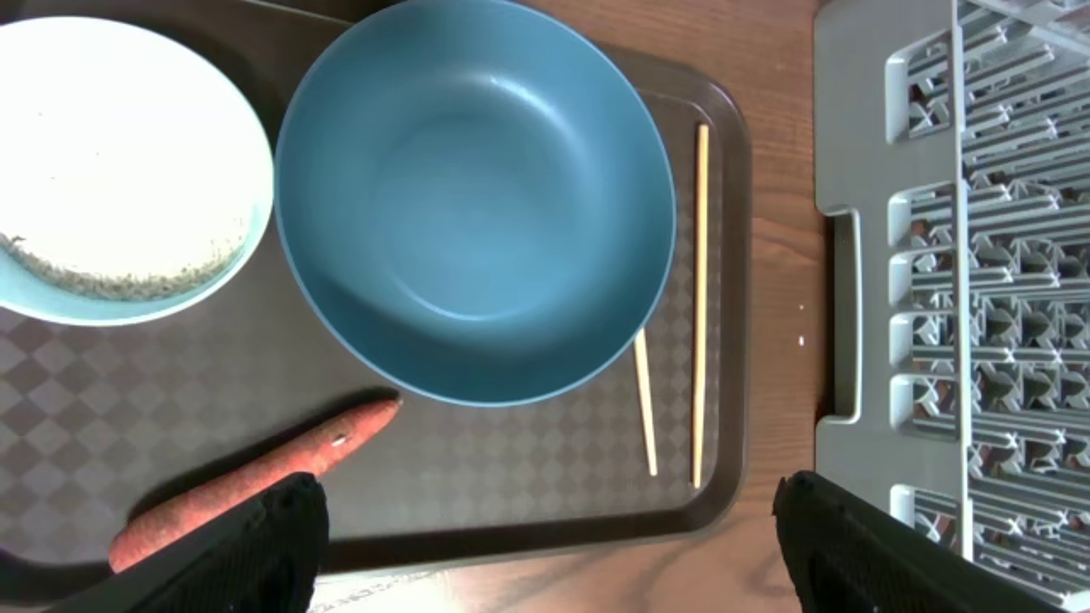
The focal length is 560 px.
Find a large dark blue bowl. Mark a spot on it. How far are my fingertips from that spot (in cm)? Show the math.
Where the fingertips would meet: pixel (543, 503), depth ≈ 9.5 cm
Large dark blue bowl: pixel (479, 215), depth ≈ 31.2 cm
Ahead = object depth − fingertip depth = 31.2 − 9.5 = 21.7 cm
Right of the fingertips ≈ -3.8 cm
Down from the fingertips ≈ -8.6 cm
Distance = √(ahead² + right² + down²) = √(21.7² + (-3.8)² + (-8.6)²) = 23.6 cm
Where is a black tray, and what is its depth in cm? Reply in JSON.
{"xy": [145, 406], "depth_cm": 25.1}
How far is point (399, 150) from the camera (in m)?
0.296
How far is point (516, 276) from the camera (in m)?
0.320
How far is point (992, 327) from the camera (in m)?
0.465
